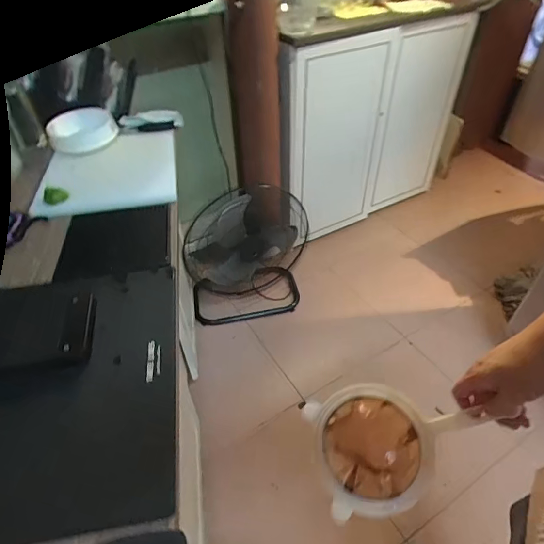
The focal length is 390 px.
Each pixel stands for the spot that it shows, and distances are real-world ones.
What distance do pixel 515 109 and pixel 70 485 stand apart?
2.801m

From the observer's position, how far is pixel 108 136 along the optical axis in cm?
103.6

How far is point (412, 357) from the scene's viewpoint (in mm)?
1515

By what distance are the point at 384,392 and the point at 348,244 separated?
143.8 centimetres

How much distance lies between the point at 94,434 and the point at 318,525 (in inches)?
30.10

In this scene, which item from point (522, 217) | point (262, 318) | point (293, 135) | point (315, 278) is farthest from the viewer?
point (293, 135)

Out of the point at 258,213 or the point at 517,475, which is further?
the point at 258,213

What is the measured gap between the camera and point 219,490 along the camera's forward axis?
1.132 meters

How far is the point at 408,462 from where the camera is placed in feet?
1.554

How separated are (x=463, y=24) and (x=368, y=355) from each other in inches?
59.35

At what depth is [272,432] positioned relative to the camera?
1299 millimetres

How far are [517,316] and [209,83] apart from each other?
1449 mm

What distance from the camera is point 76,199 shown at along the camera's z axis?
105.8 centimetres

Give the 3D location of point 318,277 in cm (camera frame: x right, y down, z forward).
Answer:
(21.1, 2.3, 177.1)

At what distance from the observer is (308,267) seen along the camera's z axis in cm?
179.3

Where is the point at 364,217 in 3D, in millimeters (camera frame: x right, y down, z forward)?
(484, -283, 2040)

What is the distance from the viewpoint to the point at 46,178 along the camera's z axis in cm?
102.5

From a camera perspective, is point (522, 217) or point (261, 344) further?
point (522, 217)

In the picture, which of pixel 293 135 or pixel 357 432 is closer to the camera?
pixel 357 432

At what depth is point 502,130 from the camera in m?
2.408

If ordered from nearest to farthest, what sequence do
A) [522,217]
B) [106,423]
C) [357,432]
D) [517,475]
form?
1. [357,432]
2. [106,423]
3. [517,475]
4. [522,217]

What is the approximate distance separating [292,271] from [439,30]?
1.203 metres

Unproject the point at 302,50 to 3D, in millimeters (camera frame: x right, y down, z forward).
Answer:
(114, -835, 1465)
